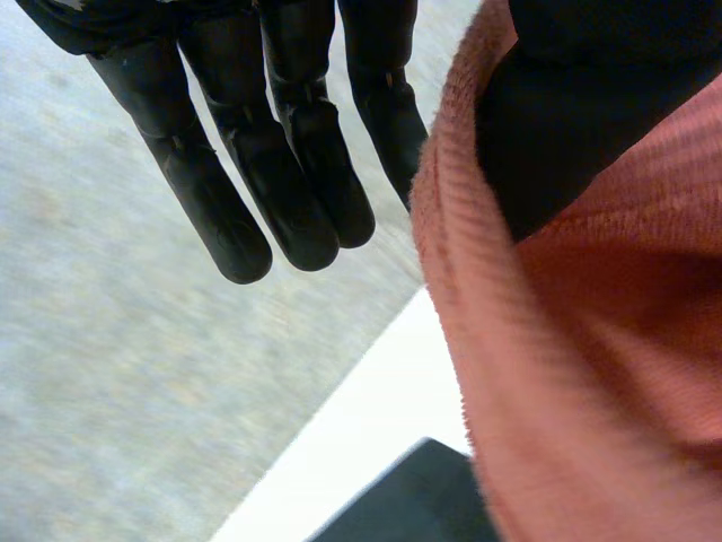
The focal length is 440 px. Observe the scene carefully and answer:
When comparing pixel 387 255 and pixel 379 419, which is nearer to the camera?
pixel 379 419

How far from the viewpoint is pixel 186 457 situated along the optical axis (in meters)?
0.54

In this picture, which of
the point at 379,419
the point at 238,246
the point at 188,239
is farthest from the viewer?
the point at 188,239

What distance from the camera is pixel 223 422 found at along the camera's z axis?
0.55 metres

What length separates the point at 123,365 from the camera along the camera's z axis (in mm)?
517

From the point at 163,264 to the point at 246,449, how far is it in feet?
0.83

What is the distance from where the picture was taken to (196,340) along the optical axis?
0.54m

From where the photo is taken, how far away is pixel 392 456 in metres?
0.38

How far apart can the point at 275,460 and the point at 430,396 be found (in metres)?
0.28

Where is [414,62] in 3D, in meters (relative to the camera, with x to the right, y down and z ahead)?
(0.072, -0.292, 0.607)

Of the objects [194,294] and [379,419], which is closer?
[379,419]

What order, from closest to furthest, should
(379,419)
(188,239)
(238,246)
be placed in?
(238,246), (379,419), (188,239)

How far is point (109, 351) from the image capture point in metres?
0.51

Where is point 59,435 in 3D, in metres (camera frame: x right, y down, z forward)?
(-0.345, 0.183, 0.500)

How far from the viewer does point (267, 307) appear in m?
0.56

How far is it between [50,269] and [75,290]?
0.113 feet

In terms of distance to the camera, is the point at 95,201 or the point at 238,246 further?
the point at 95,201

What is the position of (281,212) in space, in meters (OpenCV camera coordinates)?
(-0.023, -0.018, 0.128)

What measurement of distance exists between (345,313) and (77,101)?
0.40 m

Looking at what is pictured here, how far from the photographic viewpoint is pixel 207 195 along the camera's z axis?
0.12 m

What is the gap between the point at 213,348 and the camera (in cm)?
54.4

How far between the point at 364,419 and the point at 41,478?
1.233 feet

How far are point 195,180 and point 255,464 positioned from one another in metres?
0.53
